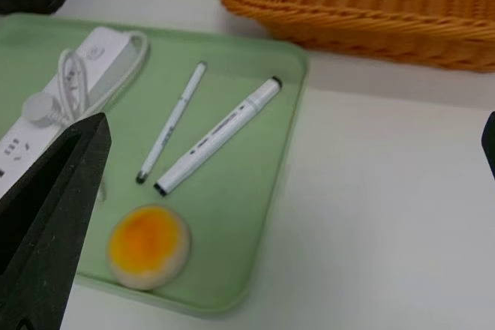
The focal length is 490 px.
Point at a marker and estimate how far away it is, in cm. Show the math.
Location: (247, 109)
Endpoints: (158, 190), (279, 80)
Size in the image = √((279 - 158)² + (190 - 80)²) = 164 px
Physical size ≈ 14.4 cm
Distance = focal length · physical size / size in the image = 490 · 14.4 / 164 = 43.0 cm
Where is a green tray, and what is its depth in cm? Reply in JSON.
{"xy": [220, 199], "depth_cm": 40.9}
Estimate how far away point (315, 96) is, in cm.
44.2
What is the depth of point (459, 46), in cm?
38.8
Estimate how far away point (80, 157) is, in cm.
9.9
